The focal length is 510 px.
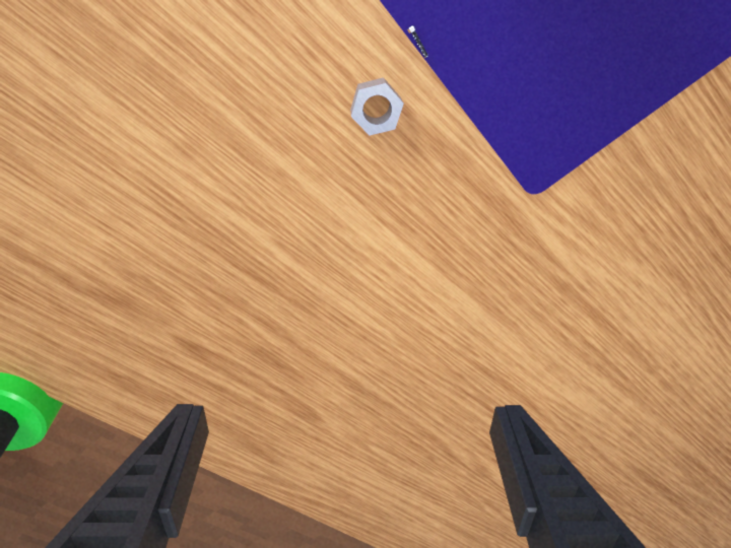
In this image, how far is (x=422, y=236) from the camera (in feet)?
1.41

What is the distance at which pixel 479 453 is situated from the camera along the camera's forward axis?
1.942 feet

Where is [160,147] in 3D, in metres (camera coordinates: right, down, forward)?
(-0.150, -0.093, 0.375)

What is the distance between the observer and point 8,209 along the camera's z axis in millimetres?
395

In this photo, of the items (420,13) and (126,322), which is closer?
(420,13)

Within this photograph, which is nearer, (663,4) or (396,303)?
(663,4)

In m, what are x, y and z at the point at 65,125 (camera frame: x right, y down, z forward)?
(-0.212, -0.105, 0.362)

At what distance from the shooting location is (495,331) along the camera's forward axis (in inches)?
19.32

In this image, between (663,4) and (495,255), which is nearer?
(663,4)

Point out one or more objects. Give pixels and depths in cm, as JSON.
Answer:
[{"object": "nut", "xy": [381, 121], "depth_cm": 36.2}, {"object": "bolt", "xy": [417, 40], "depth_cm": 33.9}]

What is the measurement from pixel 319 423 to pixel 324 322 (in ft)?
0.46

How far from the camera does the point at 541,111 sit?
0.37m

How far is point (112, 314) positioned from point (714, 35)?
0.52 meters

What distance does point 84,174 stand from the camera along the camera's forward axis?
382mm

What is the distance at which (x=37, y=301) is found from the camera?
1.453ft

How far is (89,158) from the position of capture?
37.6cm

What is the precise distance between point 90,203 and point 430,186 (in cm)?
26.5

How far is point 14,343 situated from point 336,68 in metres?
0.38
